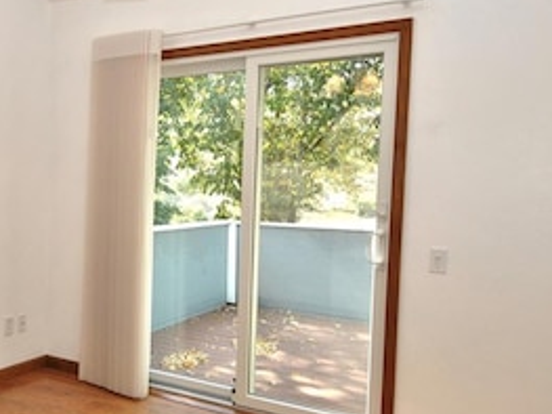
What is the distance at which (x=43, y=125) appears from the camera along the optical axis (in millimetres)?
3794

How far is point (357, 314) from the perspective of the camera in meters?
3.28

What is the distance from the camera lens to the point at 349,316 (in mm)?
3303

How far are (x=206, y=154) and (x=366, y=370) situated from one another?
155 cm

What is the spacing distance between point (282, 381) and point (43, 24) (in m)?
2.82

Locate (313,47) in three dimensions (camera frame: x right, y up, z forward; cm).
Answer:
(16, 86, 331)

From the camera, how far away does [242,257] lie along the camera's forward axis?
343cm

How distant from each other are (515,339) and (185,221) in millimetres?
1886

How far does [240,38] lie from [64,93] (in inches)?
52.3

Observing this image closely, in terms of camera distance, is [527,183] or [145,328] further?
[145,328]

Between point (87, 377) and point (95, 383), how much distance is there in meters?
0.08

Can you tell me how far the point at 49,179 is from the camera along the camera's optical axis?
12.6ft

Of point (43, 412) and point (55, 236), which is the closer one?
point (43, 412)

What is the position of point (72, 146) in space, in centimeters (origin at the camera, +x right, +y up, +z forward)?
(-142, 42, 380)

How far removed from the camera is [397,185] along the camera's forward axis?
10.2ft

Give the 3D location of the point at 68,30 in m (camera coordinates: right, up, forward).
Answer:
(-1.44, 1.22, 3.80)

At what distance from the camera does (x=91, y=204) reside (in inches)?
142

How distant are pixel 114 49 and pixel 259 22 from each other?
0.92 m

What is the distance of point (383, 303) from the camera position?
125 inches

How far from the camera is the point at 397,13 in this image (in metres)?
3.11

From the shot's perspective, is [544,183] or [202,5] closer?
[544,183]
